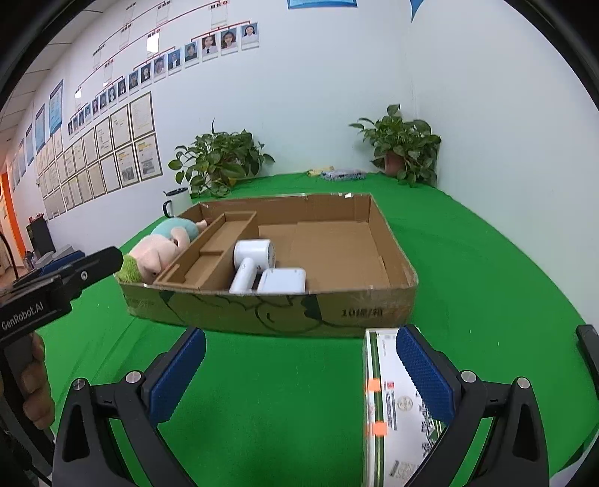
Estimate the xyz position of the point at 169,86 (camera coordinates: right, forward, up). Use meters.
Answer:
(-0.871, 1.026, 1.164)

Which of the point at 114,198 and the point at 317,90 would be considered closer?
the point at 317,90

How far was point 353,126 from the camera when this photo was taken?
1.042 m

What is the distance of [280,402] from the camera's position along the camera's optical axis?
0.198 m

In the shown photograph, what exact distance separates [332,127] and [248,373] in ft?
4.157

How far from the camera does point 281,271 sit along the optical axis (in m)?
0.347

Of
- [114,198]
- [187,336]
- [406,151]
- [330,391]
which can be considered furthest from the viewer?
[114,198]

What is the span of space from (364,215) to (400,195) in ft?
1.191

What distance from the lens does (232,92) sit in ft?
3.472

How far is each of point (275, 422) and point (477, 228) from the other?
67.6 cm

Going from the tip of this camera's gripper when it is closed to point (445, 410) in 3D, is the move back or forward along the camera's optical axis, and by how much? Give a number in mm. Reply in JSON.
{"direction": "back", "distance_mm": 75}

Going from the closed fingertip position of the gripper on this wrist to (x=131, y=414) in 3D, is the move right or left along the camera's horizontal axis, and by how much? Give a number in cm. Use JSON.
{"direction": "left", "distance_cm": 5.3}

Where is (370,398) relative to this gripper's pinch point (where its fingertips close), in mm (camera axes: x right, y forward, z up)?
(58, 30, -78)

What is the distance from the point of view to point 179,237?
350 millimetres

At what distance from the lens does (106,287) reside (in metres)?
0.392

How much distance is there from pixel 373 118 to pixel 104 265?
1349 mm

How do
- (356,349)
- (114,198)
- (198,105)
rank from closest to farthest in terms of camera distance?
(356,349), (198,105), (114,198)

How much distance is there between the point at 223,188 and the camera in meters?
1.050

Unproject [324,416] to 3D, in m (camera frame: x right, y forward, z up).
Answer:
(0.025, 0.182, -0.149)

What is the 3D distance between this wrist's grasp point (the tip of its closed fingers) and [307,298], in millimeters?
107

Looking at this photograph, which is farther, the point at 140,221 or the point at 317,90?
the point at 140,221

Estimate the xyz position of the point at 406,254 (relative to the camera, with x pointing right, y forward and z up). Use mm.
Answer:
(213, 420, 10)

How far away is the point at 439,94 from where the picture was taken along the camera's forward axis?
672 millimetres

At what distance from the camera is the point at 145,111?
111.9cm

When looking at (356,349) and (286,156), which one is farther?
(286,156)

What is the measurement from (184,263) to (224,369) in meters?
0.188

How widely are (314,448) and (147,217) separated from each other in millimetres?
1941
